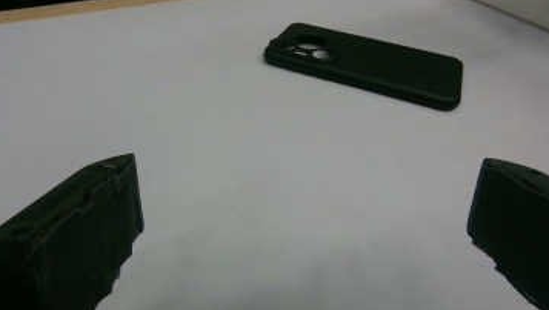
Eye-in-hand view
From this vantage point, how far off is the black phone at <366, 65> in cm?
28.0 cm
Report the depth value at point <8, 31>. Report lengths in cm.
31.9 cm
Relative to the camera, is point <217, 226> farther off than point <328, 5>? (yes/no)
no
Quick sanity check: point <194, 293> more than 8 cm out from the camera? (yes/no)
yes
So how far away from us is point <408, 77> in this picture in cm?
27.0 cm
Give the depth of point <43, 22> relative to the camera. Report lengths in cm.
33.7 cm
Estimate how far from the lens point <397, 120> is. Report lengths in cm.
24.5 cm
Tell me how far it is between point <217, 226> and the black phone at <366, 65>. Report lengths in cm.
18.8 cm
